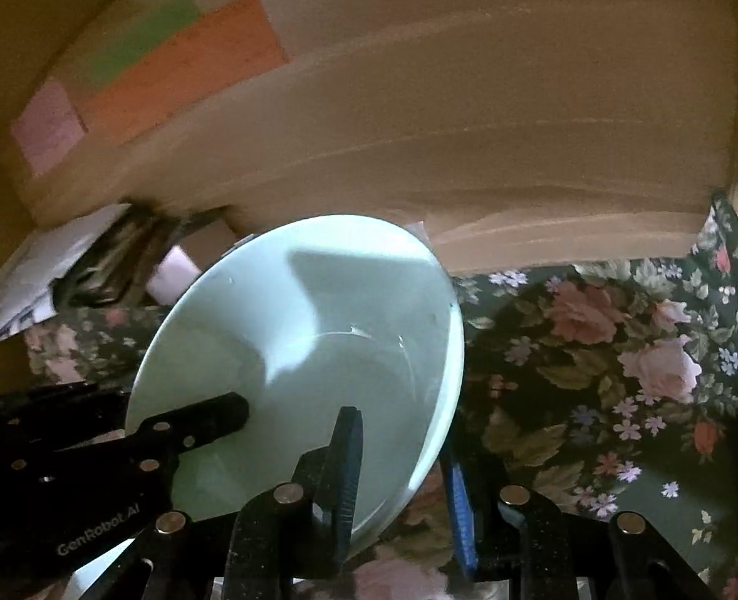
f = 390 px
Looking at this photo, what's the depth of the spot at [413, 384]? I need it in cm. 15 cm
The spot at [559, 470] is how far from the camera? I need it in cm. 18 cm
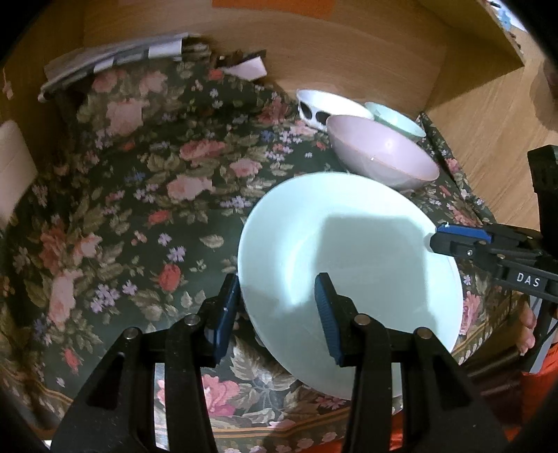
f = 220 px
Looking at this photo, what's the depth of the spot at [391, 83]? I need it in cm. 36 cm
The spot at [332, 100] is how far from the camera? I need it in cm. 37 cm
